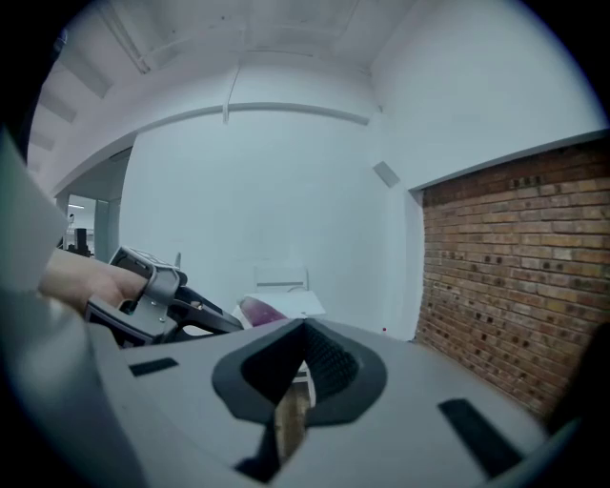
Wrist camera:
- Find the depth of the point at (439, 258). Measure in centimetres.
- Approximately 83.5 cm.
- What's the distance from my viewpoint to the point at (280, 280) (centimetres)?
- Approximately 93.9 cm.
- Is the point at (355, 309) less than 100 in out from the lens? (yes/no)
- Yes.
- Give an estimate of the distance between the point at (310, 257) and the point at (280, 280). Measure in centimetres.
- Approximately 25.5 cm.
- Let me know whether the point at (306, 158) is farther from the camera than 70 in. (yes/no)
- No.
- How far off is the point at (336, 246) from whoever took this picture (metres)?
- Approximately 1.027 m.
